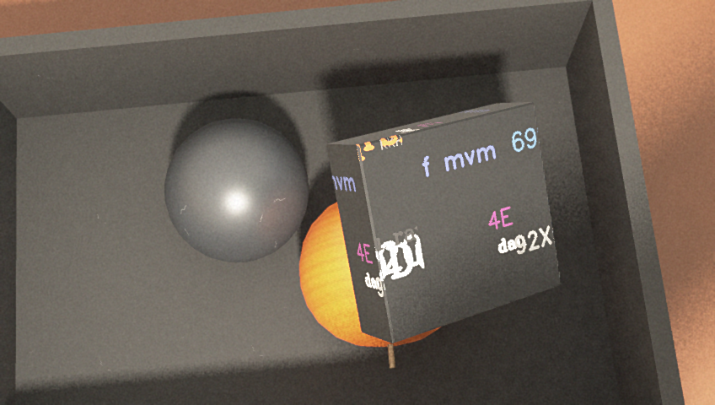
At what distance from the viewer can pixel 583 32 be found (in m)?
0.49

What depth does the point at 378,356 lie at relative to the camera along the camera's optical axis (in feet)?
1.63

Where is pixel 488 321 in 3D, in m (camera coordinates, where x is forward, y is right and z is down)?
(0.499, 0.063, 0.057)

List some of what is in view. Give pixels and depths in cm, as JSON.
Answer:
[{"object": "box", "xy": [444, 218], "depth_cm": 40.8}]

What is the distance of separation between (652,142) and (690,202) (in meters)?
0.04

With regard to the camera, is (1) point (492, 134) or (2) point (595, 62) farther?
(2) point (595, 62)

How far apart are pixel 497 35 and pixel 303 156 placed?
0.371 feet

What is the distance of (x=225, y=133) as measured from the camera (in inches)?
18.29

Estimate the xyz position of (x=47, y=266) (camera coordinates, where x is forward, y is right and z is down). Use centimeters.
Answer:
(51.3, -15.2, 3.1)

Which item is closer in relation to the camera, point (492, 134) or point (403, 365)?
point (492, 134)

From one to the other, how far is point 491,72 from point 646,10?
0.09 m

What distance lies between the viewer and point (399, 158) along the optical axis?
0.40 meters

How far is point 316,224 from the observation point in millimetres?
459

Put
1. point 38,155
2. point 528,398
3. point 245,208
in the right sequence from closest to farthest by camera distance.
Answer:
point 245,208, point 528,398, point 38,155

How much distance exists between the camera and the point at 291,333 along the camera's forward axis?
1.641 ft

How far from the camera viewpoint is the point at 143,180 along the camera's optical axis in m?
0.52

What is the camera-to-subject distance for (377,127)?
529 mm

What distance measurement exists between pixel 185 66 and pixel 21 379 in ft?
0.55
